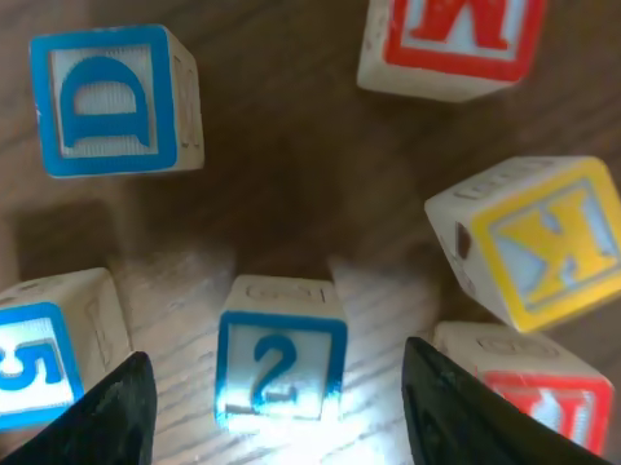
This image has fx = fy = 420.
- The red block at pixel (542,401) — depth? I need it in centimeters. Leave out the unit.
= 10
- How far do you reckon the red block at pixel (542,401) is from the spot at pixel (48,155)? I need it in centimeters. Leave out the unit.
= 12
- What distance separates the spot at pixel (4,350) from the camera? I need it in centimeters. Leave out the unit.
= 9
